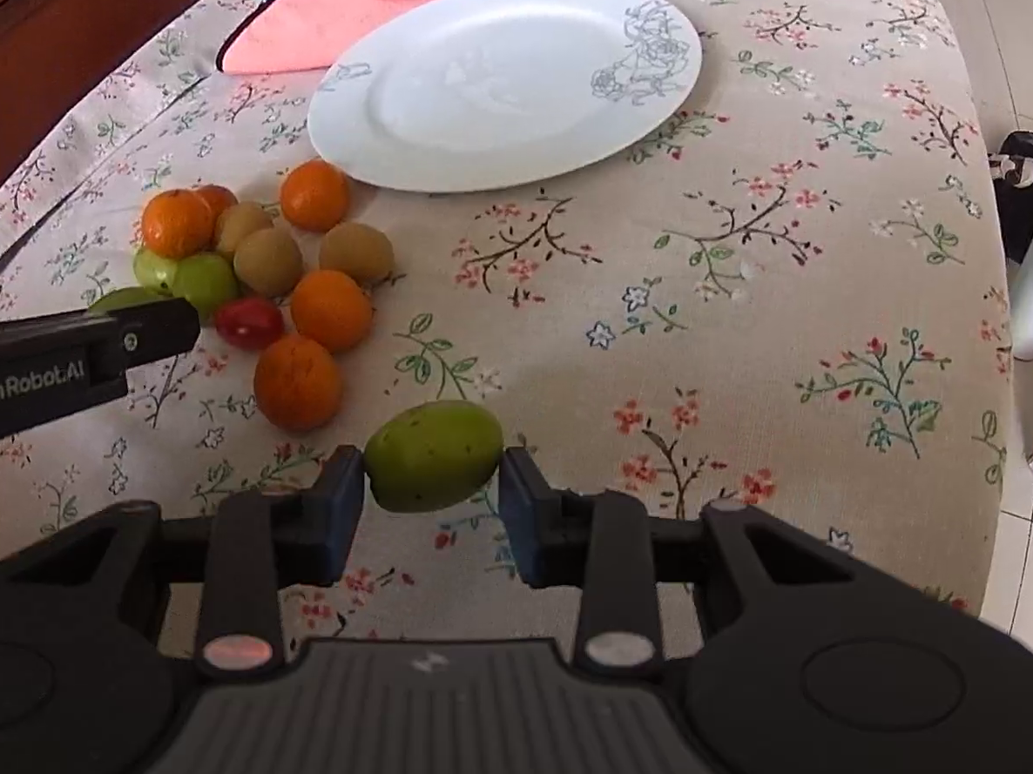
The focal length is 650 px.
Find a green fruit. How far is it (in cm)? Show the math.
Position in the image: (434, 453)
Endpoints: (421, 404), (449, 506)
Span in the image = √((449 - 421)² + (506 - 404)²) = 106 px
Physical span ≈ 2.4 cm
Distance from the camera = focal length × physical span / span in the image = 650 × 2.4 / 106 = 14.7 cm
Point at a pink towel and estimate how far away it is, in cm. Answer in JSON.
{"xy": [317, 16], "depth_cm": 41.0}
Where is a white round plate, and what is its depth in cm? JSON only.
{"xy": [506, 84], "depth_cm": 31.5}
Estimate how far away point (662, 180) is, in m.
0.247
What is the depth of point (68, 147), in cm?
42.3
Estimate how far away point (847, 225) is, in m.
0.207
